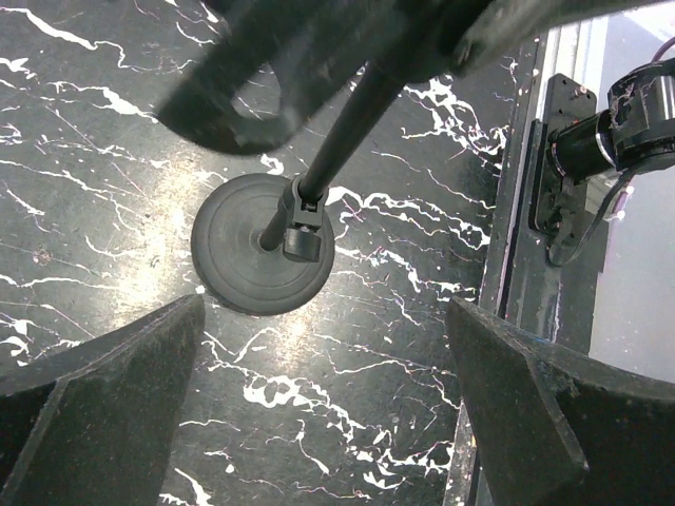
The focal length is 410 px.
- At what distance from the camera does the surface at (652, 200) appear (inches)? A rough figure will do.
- Approx. 21 in.
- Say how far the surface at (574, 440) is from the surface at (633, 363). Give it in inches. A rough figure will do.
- Approx. 20 in.
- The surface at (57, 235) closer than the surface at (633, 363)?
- Yes.
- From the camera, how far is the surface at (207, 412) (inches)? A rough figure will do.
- Approx. 12 in.
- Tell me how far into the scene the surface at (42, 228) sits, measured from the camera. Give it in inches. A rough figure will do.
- Approx. 11 in.
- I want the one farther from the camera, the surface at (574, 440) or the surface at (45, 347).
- The surface at (45, 347).
